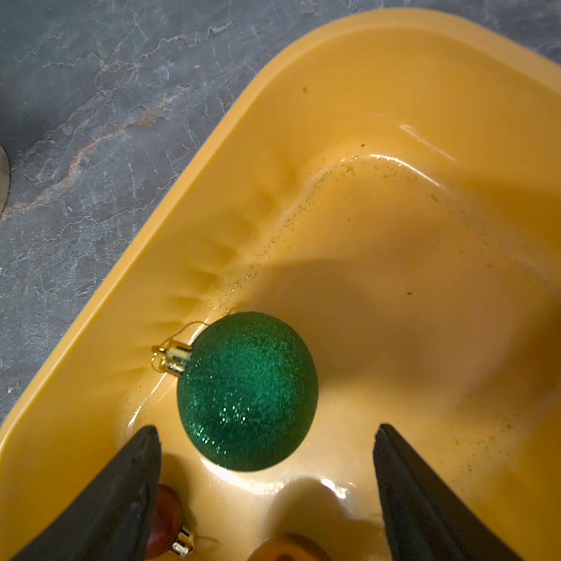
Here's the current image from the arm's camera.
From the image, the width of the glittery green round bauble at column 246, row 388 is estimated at 0.051 m.
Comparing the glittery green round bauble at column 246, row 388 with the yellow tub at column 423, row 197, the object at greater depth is the yellow tub.
